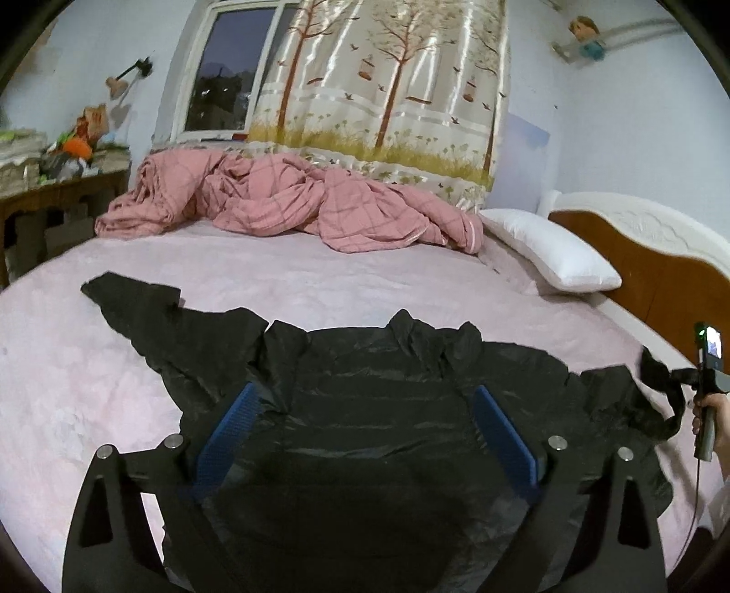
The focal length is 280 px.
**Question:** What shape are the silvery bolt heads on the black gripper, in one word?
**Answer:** round

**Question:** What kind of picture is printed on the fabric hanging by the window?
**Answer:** trees and birds

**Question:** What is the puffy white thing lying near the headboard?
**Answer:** a pillow

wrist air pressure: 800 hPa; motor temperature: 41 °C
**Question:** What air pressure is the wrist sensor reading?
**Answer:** 800 hPa

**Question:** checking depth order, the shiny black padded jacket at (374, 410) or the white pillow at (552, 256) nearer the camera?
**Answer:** the shiny black padded jacket

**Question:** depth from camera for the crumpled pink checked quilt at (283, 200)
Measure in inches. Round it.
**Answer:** 34 inches

